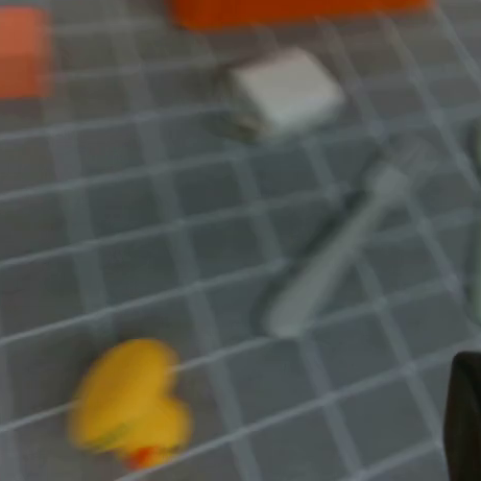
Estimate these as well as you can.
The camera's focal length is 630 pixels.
[request] Numbering them 1 and 2 from the right in this photo, which gets number 1, the yellow duck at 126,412 or the white block at 284,94?
[reply] the white block
[request] On the horizontal interval spanning the centers of the white block at 284,94 and the yellow duck, which end, right or left, is the yellow duck at?
[reply] left
[request] If a radar at the camera scanned the scene, which of the yellow duck or the white block at 284,94 would give the shorter echo delay?
[reply] the yellow duck
